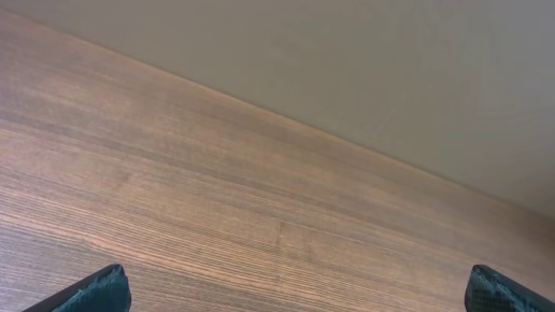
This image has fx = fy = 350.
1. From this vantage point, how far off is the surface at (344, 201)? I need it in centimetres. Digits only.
47.5
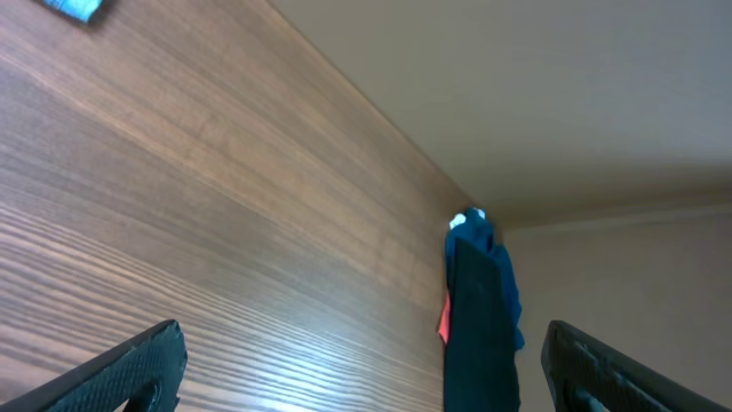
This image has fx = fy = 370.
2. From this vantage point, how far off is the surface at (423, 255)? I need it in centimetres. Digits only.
80.8
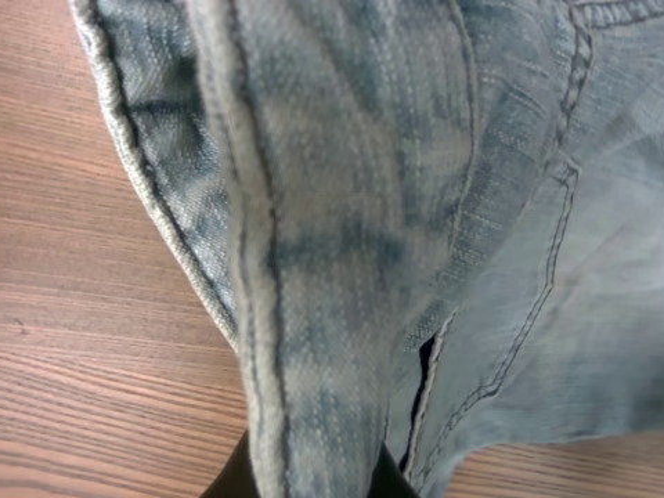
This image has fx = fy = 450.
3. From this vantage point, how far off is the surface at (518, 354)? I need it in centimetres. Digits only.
30.4
